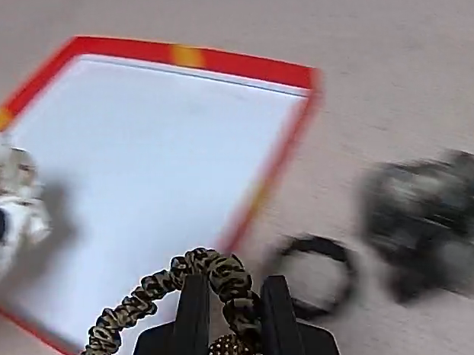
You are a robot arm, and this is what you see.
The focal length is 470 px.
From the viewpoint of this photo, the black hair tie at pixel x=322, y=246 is 27.8 cm away.
